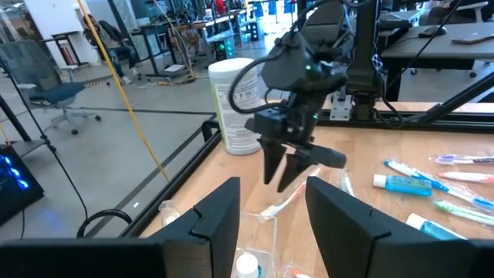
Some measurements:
I need the distance from the fingertips to the white cap at (248, 259). Measure in inches.
=> 8
does the toothbrush at (273, 209) fall within 8 in of gripper tips
(yes/no)
=> no
